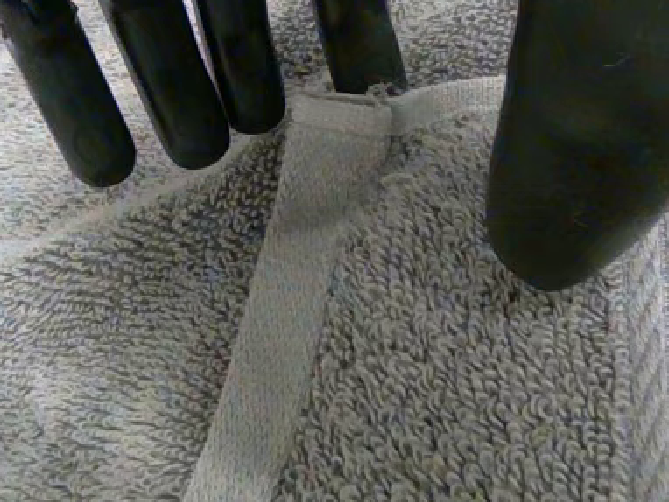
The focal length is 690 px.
What distance separates the towel seen at [463, 487] from the camera? No need to be exact.
=> 89 millimetres
How far apart are point [351, 334] and the towel seen at [463, 487] in real space, point to point? No need to be exact.
=> 28 millimetres
As seen in the photo, which lies farther from the camera: point [337, 217] or point [0, 210]?
=> Point [0, 210]
Which of point [161, 347] and point [351, 334] is at the front, depth-wise?
=> Point [351, 334]
